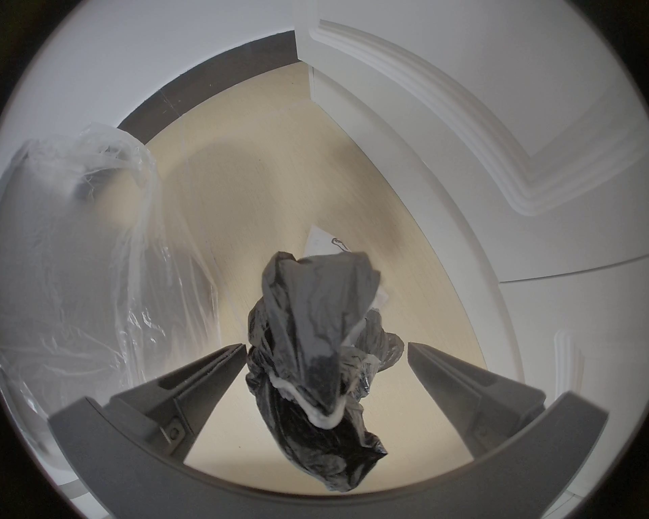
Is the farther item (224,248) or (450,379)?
(224,248)

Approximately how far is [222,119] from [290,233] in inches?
11.85

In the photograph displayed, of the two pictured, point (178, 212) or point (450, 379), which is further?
point (178, 212)

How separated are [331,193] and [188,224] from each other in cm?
22.1

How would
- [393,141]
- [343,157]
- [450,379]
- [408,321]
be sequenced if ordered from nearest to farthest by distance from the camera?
1. [450,379]
2. [393,141]
3. [408,321]
4. [343,157]

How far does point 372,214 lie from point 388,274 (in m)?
0.081

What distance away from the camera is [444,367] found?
2.32 inches

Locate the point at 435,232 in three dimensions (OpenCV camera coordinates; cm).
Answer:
(13.4, -3.3, 18.9)

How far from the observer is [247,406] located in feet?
0.595

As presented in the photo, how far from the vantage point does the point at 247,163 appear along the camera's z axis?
0.238m

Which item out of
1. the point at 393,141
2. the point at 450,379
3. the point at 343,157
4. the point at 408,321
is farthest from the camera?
the point at 343,157

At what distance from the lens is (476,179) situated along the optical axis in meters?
0.097

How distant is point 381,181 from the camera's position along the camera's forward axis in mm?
231

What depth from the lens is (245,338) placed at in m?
0.198

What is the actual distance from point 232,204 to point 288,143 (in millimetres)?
130

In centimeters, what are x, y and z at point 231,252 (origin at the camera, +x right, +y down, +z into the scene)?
(-12.4, -1.0, 21.5)

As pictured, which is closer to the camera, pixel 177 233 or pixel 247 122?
pixel 177 233

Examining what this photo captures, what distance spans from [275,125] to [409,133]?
0.774ft

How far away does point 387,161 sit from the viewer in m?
0.197

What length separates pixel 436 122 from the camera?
0.097 meters

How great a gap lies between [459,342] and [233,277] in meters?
0.321

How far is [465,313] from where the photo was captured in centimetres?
19.9

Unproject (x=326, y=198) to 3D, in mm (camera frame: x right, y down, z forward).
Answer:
(2, -83, 226)
